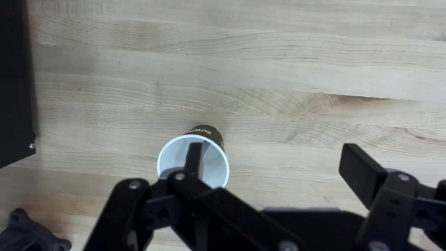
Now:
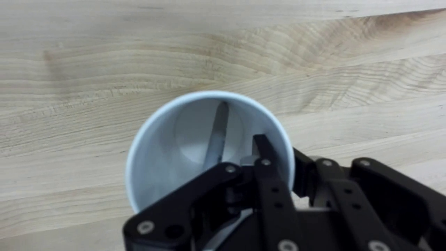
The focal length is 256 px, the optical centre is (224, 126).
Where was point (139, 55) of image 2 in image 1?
[200, 91]
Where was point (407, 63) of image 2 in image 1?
[361, 127]
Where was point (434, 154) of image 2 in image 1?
hidden
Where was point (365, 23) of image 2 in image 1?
[331, 98]
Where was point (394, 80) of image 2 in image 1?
[352, 136]
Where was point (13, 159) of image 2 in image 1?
[124, 131]
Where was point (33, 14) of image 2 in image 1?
[158, 64]
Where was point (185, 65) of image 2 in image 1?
[222, 101]
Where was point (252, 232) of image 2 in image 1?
on the gripper
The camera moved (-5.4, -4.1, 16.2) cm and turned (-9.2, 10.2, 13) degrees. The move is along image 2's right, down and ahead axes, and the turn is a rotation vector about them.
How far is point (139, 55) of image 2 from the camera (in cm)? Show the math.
In image 1: (200, 91)
Lens distortion: small
Without the rotation = (200, 91) rotated by (9.2, -10.2, -13) degrees = (139, 58)
Shift in y = 58 - 55 = 3 px, too small to triangulate
Depth ≈ 20.9 cm
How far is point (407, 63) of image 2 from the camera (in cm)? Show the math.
In image 1: (361, 127)
Lens distortion: small
Without the rotation = (361, 127) rotated by (9.2, -10.2, -13) degrees = (302, 63)
Shift in x = 302 - 407 = -105 px
Pixels from centre = 302 - 224 = 78 px
Depth = (focal length * move right - pixels from centre * move ahead) / shift = (256 * (-5.4) - 78 * 16.2) / (-105) = (-1382.4 - 1263.6) / (-105) = -2646 / (-105) = 25.2 cm
